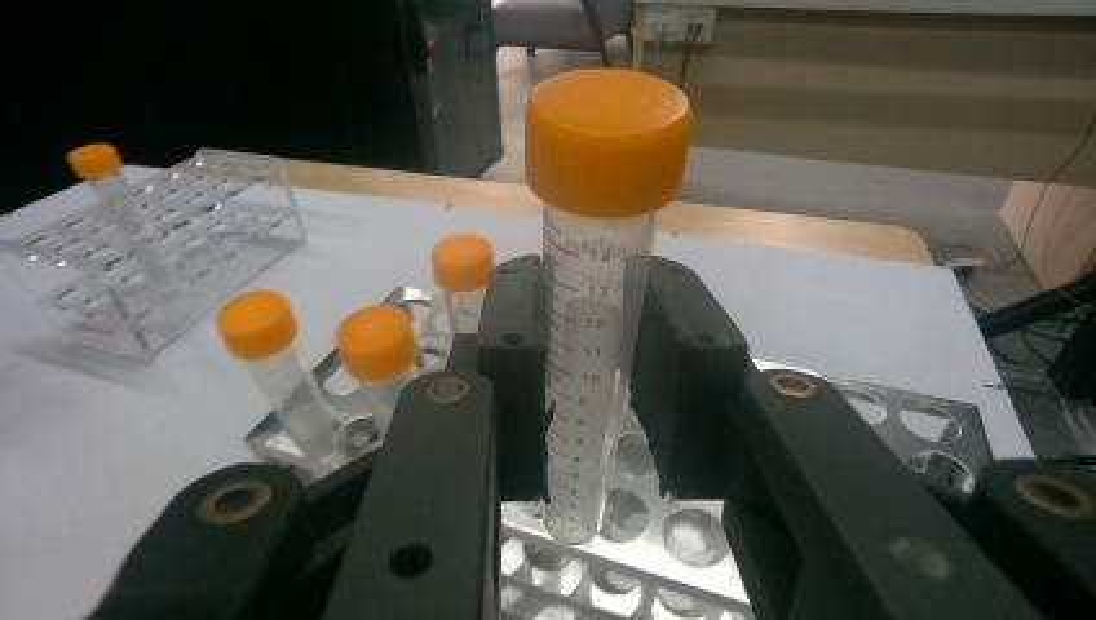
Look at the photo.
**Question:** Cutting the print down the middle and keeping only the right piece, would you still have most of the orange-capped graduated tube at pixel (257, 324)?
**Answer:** no

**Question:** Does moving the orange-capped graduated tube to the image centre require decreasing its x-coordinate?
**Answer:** no

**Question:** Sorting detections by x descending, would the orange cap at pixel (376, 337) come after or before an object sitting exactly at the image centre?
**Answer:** after

